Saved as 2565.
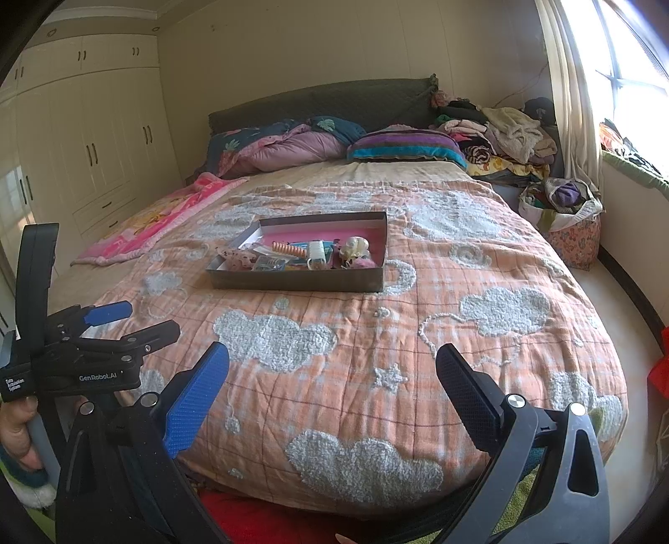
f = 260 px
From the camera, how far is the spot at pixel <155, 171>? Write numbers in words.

Two hundred twenty-one centimetres.

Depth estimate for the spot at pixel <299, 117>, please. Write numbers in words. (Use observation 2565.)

One hundred ninety-four centimetres.

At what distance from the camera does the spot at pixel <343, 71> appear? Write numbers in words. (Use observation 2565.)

One hundred eighty centimetres.

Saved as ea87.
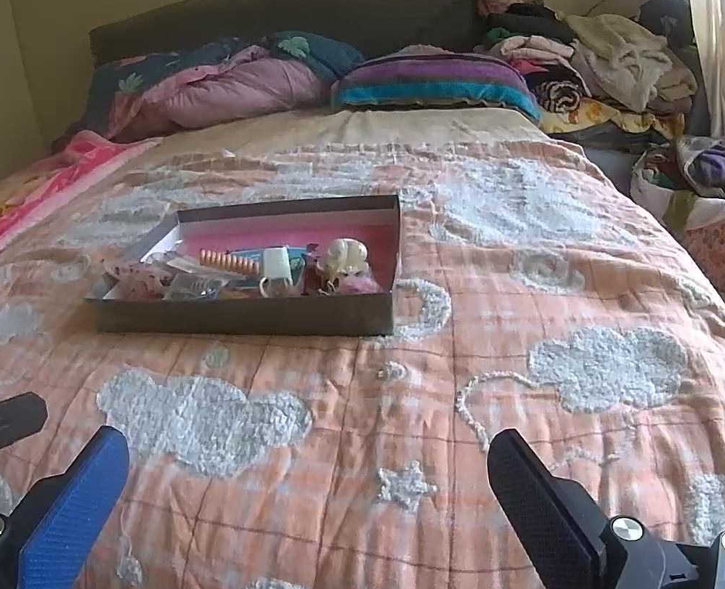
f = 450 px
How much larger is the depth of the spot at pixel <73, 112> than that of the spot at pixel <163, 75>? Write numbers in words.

One hundred one centimetres.

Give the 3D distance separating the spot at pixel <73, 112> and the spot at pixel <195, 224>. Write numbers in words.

Two hundred sixty-four centimetres.

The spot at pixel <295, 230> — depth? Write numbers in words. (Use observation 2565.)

Fifty-eight centimetres.

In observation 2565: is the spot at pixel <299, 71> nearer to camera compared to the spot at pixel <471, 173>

No.

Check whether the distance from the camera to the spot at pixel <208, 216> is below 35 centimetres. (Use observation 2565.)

No.

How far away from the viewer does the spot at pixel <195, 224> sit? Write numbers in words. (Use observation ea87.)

Fifty-seven centimetres.

